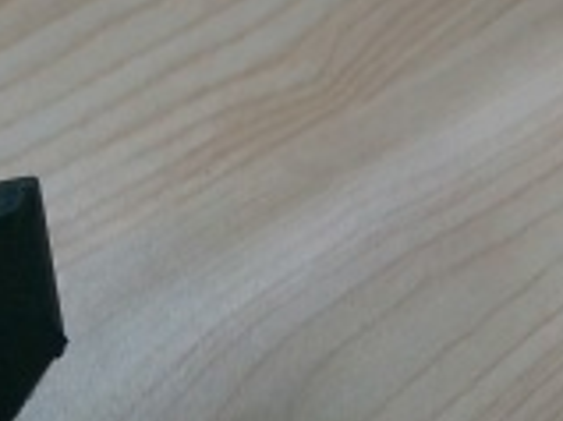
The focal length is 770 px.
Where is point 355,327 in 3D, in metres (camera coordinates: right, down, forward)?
(0.013, 0.020, 0.131)

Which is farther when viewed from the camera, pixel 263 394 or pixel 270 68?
pixel 270 68

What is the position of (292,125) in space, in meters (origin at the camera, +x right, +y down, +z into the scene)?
(0.002, -0.017, 0.153)

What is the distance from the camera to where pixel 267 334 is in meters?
0.132

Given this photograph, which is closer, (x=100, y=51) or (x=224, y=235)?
(x=224, y=235)

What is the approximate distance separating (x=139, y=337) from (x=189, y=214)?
25 mm

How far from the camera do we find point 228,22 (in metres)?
0.167

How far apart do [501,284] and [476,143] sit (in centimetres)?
3.1

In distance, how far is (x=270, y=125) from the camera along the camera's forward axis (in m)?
0.154

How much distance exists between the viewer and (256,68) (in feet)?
0.528

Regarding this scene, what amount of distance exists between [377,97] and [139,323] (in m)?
0.064

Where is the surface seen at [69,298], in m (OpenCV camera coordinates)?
(-0.036, 0.015, 0.139)

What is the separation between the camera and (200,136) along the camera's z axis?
154 mm

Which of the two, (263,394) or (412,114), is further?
(412,114)

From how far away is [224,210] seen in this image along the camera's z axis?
145 millimetres

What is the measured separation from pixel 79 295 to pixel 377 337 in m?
0.053

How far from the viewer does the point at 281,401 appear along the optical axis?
12.6 cm

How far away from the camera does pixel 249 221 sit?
143 millimetres

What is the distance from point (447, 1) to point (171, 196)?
0.074 m

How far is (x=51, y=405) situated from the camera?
0.131 meters

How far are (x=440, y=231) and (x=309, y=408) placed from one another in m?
0.040
